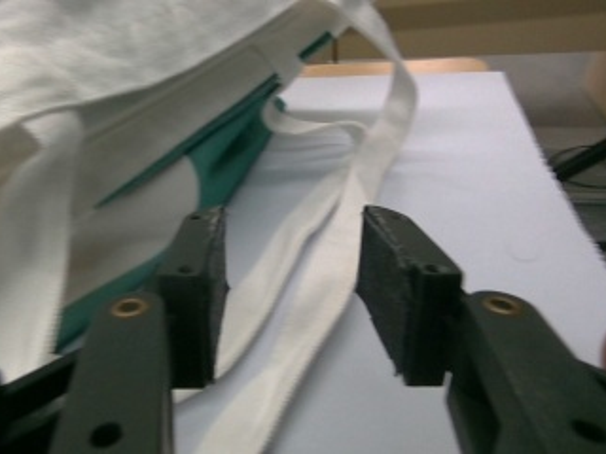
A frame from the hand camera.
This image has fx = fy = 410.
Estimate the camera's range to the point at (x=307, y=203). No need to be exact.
25 centimetres
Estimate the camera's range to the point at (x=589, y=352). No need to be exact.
16 centimetres
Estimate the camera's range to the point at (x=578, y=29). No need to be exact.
136 centimetres
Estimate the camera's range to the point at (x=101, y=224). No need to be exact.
18 centimetres
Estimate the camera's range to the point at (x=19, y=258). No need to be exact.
14 centimetres
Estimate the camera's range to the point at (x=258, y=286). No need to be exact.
20 centimetres
